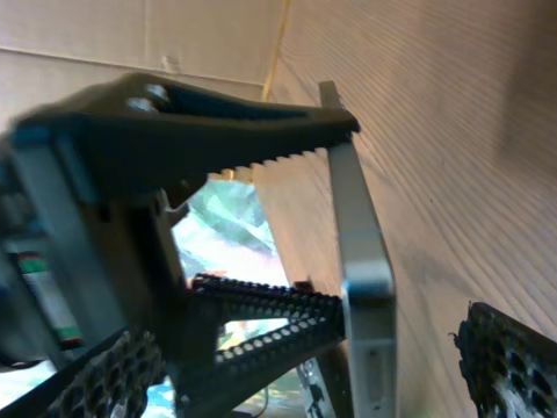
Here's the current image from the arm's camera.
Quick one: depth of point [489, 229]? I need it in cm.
23.0 centimetres
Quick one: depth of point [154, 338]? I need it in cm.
9.6 centimetres
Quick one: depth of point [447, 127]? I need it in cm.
26.7 centimetres
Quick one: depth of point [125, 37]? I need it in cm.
60.5 centimetres
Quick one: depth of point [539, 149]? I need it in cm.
20.0 centimetres
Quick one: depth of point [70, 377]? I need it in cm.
6.8 centimetres
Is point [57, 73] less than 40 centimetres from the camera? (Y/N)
N
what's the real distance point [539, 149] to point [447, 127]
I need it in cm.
7.5 centimetres
